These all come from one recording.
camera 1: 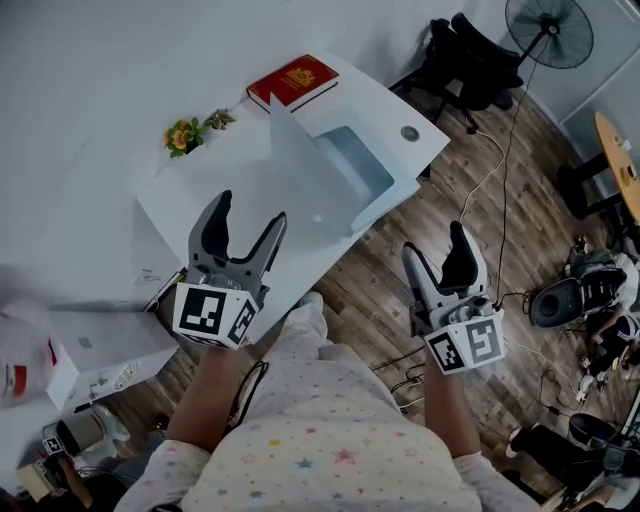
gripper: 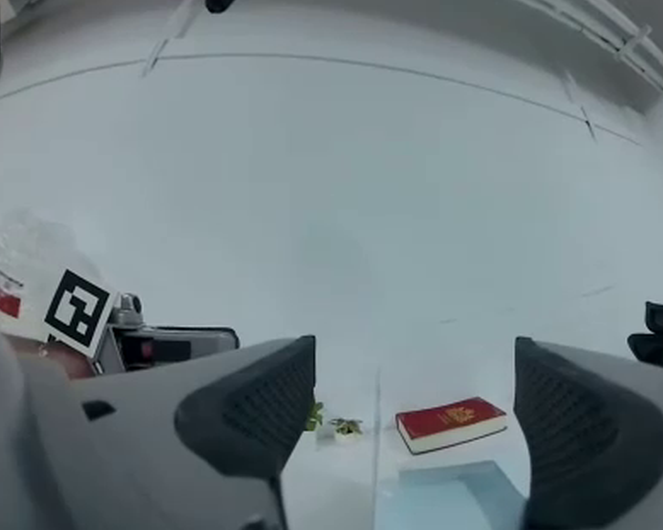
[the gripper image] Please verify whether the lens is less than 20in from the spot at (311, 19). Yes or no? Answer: No.
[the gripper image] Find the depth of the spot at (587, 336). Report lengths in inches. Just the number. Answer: 29.6
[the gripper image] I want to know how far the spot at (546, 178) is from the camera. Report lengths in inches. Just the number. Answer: 33.9
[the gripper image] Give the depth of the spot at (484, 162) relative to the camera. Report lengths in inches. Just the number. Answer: 33.9
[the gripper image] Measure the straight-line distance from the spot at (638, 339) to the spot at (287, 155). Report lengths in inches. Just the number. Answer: 57.8
